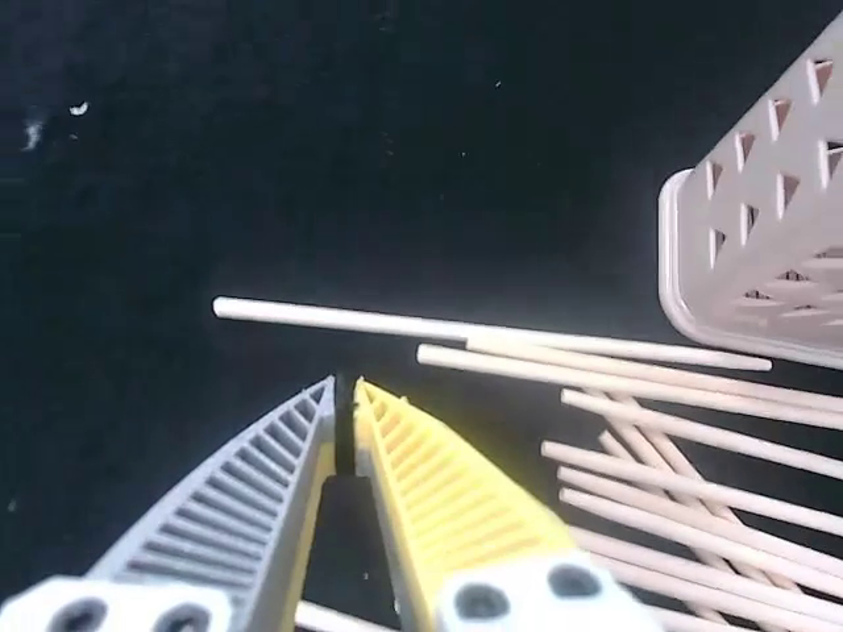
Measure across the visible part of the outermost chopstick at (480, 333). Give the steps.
True span: about 19.6 cm
Endpoints: (212, 306), (769, 362)
Span in pixels = sqrt((769 - 212)^2 + (362 - 306)^2) = 560 px
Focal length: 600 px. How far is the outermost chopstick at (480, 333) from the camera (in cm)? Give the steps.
Distance from the camera = focal length * true span / span in pixels = 600 * 19.6 / 560 = 21.0 cm
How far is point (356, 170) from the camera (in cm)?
22.7
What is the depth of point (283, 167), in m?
0.225
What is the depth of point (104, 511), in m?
0.177
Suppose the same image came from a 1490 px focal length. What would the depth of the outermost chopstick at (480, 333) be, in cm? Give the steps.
Distance from the camera = focal length * true span / span in pixels = 1490 * 19.6 / 560 = 52.2 cm
